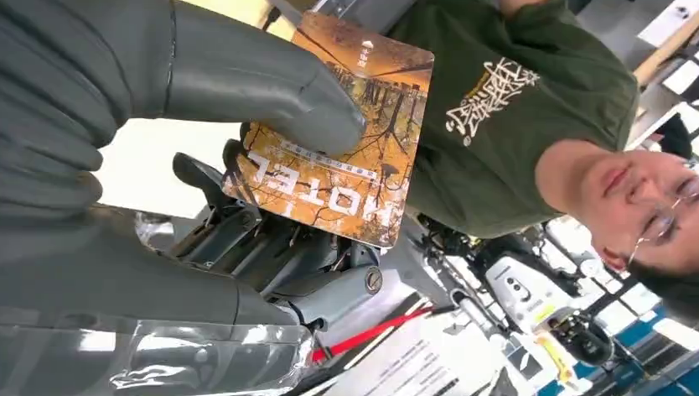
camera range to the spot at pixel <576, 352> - 1.64 meters.
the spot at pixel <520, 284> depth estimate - 1.67 meters.
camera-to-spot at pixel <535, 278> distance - 1.64 meters.
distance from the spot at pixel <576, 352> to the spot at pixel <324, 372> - 1.19 meters.
